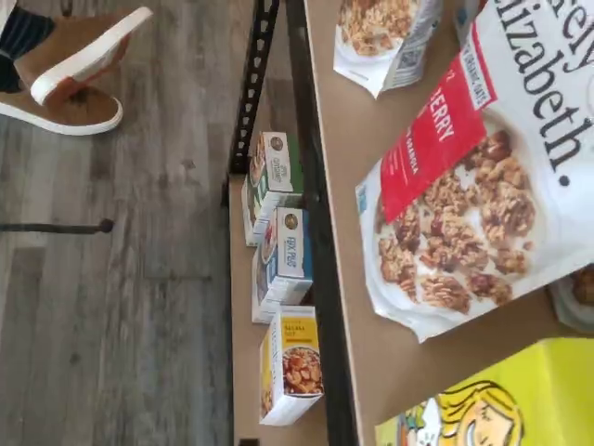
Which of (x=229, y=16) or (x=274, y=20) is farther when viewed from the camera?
(x=229, y=16)

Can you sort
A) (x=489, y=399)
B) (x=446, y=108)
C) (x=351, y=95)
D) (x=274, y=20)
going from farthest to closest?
1. (x=274, y=20)
2. (x=351, y=95)
3. (x=446, y=108)
4. (x=489, y=399)

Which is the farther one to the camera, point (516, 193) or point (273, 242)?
point (273, 242)

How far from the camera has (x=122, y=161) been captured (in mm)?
1232

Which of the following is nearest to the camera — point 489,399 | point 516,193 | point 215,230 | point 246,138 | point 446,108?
point 489,399

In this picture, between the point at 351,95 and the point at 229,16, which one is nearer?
the point at 351,95

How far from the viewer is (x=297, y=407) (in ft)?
2.726

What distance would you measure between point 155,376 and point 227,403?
0.457ft

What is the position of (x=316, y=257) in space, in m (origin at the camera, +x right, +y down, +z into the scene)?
(0.009, 0.018, 0.417)

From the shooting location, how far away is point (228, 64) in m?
1.447

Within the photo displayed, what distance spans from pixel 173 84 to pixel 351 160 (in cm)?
107.2

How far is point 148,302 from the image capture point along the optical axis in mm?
1082

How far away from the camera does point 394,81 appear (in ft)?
1.462

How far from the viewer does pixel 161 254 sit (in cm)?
113.8

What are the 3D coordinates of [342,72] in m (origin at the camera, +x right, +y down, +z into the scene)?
(0.030, -0.129, 0.451)

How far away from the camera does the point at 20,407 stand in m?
0.943

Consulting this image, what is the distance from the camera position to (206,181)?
1.250m

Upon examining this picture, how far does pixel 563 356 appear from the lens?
0.188 m

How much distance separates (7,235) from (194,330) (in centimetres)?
40.7

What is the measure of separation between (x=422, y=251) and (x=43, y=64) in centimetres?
105.2

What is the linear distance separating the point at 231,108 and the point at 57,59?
15.93 inches

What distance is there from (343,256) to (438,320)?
0.076m

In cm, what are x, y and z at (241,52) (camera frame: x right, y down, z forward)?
(-16.6, -47.5, 147.9)
